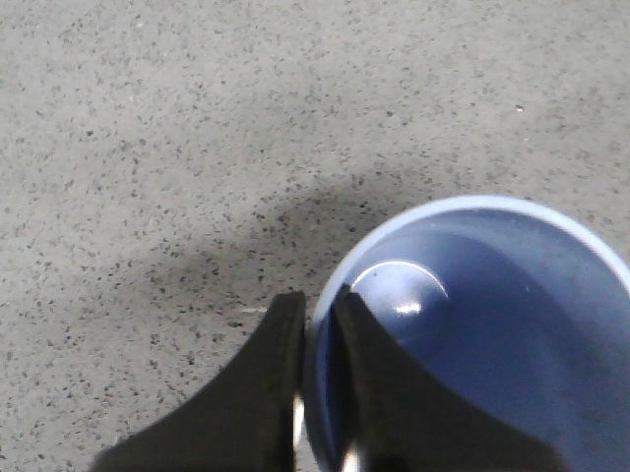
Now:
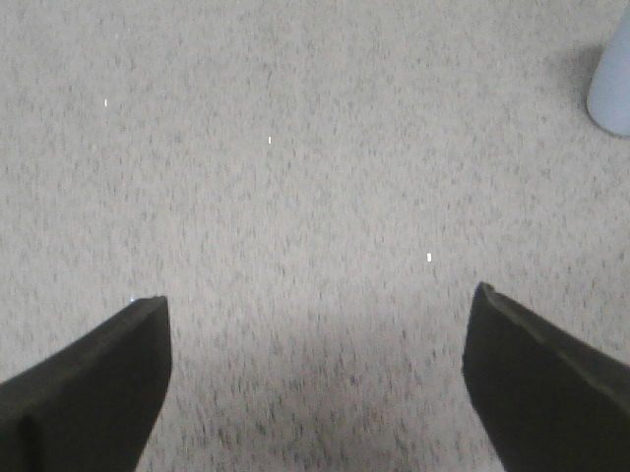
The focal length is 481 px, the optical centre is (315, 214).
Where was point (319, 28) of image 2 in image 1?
[212, 57]
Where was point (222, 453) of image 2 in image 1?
out of view
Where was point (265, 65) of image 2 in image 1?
[124, 151]
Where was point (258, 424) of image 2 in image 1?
out of view
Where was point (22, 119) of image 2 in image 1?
out of view
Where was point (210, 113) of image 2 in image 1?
[37, 269]
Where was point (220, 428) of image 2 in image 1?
out of view
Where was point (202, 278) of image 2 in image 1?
out of view
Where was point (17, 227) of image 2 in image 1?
out of view
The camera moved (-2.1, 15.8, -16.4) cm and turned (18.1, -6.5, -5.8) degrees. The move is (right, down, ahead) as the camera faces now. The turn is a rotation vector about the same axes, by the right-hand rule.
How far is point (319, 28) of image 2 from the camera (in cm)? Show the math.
Same point in image 1: (212, 57)
Lens distortion: small
Corrected for the turn = (212, 57) rotated by (-18.1, 6.5, 5.8) degrees = (280, 209)
Disparity in y = 209 − 28 = 181 px
Pixels from centre = 209 − 214 = -5 px
Depth = (focal length × move down − pixels from centre × move ahead) / disparity = (481 × 15.8 − (-5) × (-16.4)) / 181 = (7599.8 − 82) / 181 = 7517.8 / 181 = 41.5 cm
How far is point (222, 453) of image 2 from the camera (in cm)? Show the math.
Same point in image 1: out of view, so can't triangulate
Estimated depth ≈ 26.1 cm
